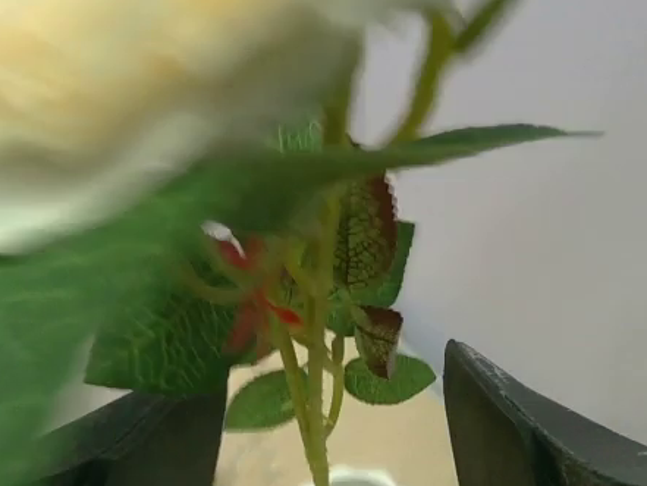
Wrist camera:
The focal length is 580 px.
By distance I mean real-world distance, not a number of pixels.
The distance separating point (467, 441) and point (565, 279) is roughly 14.9 in.
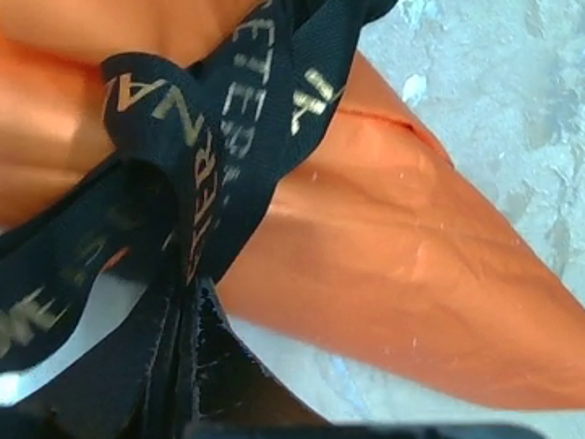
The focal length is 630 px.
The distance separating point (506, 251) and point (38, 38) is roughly 5.3 in.
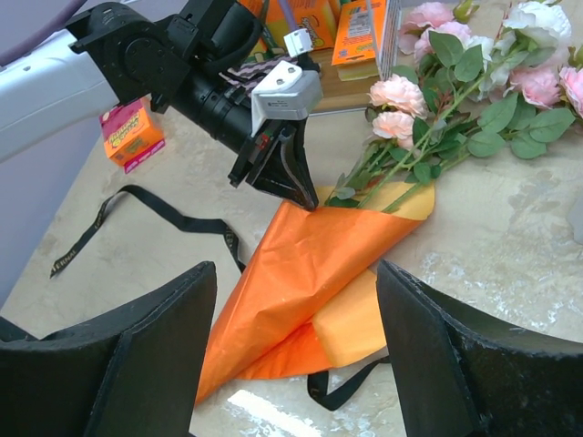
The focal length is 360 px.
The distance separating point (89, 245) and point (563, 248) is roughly 28.1 in.
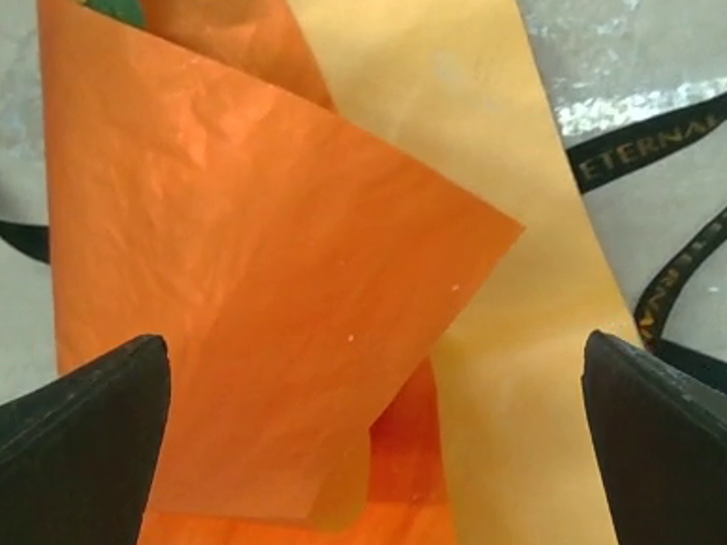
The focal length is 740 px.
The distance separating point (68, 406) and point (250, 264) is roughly 8.7 in.
